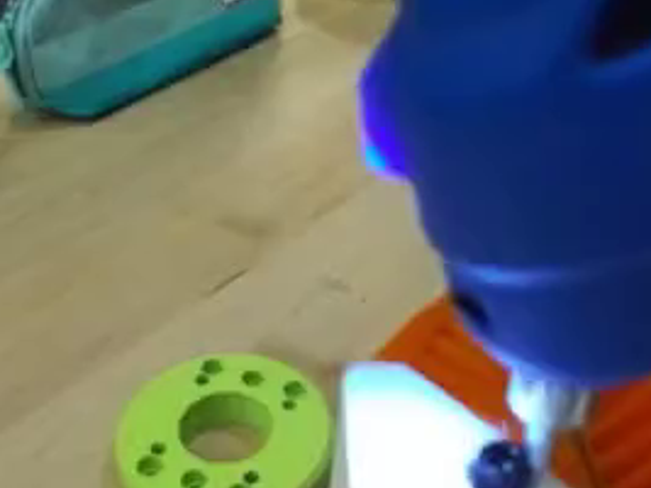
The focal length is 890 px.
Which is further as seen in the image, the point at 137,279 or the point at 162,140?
the point at 162,140

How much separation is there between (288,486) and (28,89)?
364mm

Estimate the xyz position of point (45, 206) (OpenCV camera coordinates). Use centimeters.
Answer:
(-16.7, -2.2, 52.3)

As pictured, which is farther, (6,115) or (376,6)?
(376,6)

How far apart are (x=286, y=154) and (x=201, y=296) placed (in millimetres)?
148

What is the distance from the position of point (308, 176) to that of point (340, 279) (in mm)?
103

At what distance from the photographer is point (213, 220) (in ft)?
1.677

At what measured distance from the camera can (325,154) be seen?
0.571 m

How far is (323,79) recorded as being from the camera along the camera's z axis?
65.8 centimetres

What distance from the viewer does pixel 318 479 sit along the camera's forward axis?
0.344 meters

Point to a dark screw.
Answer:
(505, 472)

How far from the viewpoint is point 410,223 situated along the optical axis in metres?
0.509

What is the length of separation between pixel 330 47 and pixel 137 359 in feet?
1.191

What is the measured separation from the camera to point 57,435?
382 mm

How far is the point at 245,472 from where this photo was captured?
1.116 ft

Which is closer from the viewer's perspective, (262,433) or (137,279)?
(262,433)

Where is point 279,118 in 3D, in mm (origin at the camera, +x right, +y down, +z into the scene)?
(-32, -86, 610)

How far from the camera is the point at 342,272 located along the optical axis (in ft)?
1.553
